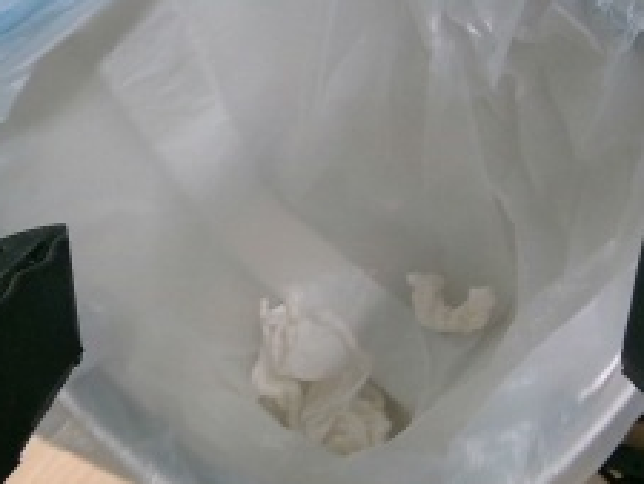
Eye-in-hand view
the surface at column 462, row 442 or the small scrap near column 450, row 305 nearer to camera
The surface at column 462, row 442.
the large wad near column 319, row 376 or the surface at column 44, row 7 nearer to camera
The surface at column 44, row 7.
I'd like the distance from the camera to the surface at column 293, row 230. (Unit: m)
Approx. 0.367 m.
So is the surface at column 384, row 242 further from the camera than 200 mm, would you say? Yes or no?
Yes.
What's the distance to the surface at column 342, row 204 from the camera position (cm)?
Approx. 35.5 cm.
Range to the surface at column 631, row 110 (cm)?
Approx. 19.0 cm.
